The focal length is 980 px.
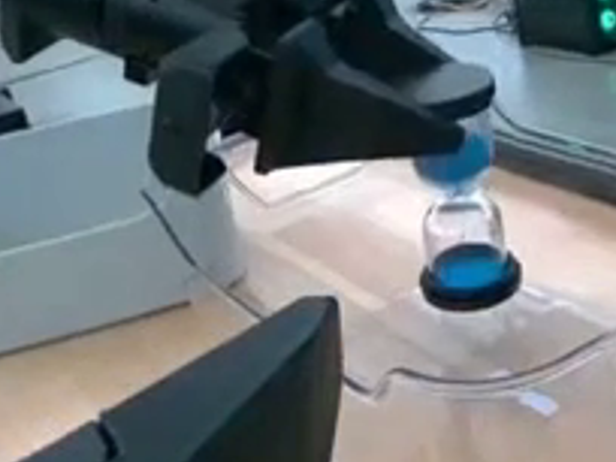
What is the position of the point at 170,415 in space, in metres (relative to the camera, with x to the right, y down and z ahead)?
(-0.010, 0.014, 0.080)

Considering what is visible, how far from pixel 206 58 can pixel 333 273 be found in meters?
0.223

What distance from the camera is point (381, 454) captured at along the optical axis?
1.302 ft

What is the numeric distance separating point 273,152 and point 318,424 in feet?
0.990

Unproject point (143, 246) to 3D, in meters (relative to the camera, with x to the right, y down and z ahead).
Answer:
(-0.085, 0.007, 0.559)

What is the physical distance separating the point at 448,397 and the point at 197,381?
0.180 metres

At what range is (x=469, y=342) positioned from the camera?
45.0 centimetres

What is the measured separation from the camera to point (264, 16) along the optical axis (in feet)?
1.324

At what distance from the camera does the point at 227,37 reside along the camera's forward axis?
363mm

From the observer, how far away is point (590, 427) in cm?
37.4

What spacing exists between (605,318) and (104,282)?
27.1 cm

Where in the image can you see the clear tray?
(605, 421)

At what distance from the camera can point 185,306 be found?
566 mm

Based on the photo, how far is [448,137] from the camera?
0.385 meters

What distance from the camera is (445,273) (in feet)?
1.421

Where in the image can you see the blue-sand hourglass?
(460,227)
